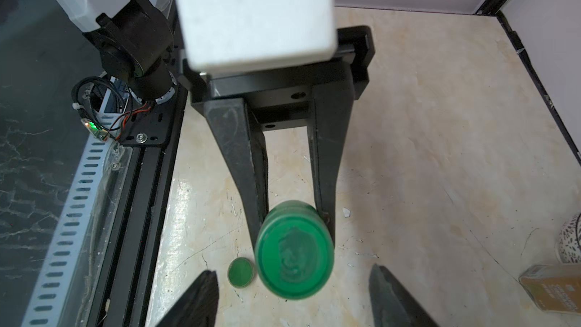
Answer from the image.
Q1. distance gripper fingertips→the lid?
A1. 0.9 centimeters

